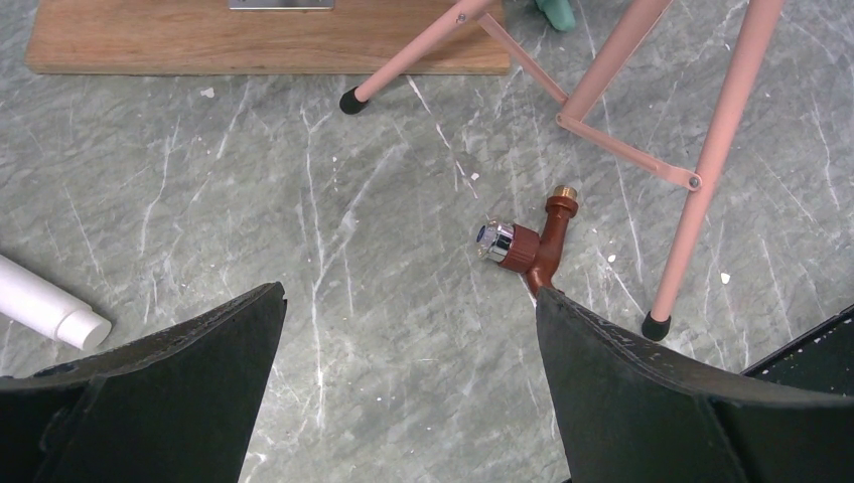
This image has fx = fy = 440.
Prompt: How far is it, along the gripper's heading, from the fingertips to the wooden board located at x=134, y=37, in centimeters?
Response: About 31.6 centimeters.

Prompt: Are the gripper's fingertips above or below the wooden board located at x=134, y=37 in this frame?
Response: In the frame, the gripper's fingertips are below the wooden board located at x=134, y=37.

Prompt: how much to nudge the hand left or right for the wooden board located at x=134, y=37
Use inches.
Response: 10.5 inches to the left to line up with the wooden board located at x=134, y=37.

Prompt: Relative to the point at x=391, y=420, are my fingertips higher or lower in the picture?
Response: The fingertips are higher in the picture.

